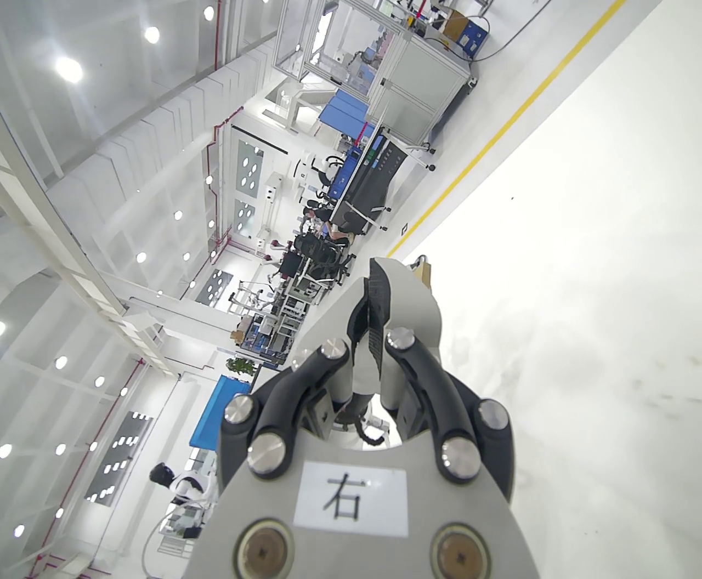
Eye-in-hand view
So how far away from us is the spot at pixel (237, 44) in this picture, in m? Tell me briefly.
I'd say 3.9 metres.

Please tell me the depth of the spot at pixel (246, 215) as seen from the camera. Use m. Tell me briefly.
I'd estimate 6.1 metres.

Guess how far the spot at pixel (301, 271) is from the lens. Use m. Tell me briefly.
About 4.8 metres from the camera.

